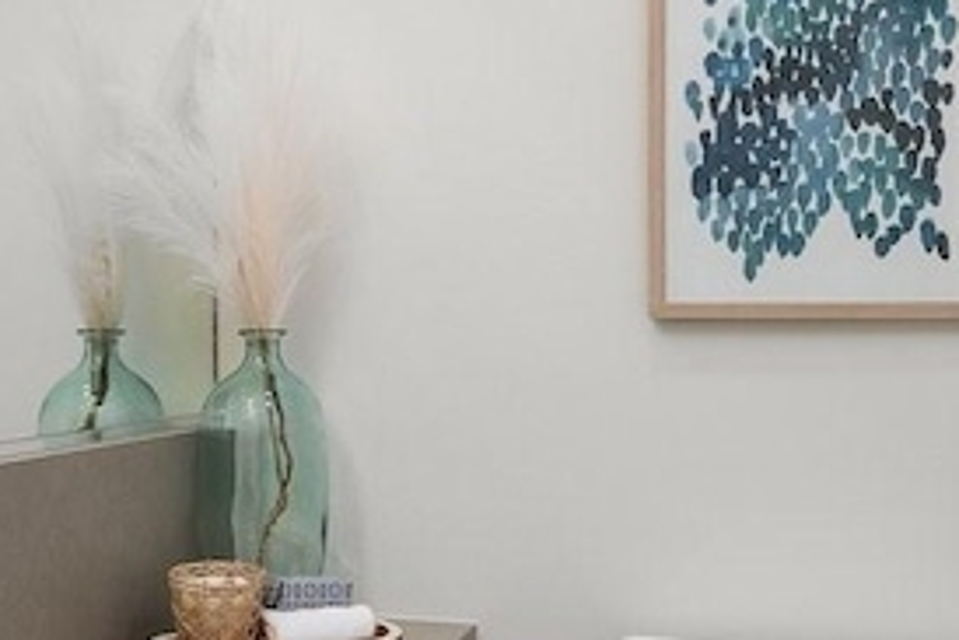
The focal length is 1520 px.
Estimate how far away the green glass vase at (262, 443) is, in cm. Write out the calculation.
Opposite edges: (276, 332), (276, 587)
True size ≈ 31.4 cm
Size in pixels = 587 − 332 = 255 px
Depth = focal length × true size / size in pixels = 1520 × 31.4 / 255 = 187.2 cm
